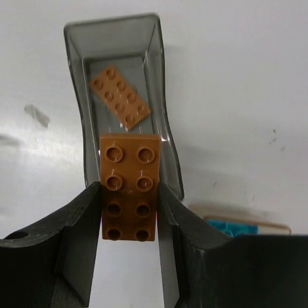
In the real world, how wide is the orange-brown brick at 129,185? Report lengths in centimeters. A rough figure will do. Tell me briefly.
The estimated width of the orange-brown brick at 129,185 is 3 cm.
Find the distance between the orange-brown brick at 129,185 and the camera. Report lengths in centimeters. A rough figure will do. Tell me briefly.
From the lens, the orange-brown brick at 129,185 is about 14 cm away.
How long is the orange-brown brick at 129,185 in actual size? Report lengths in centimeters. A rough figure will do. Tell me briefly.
The overall length of the orange-brown brick at 129,185 works out to 6 cm.
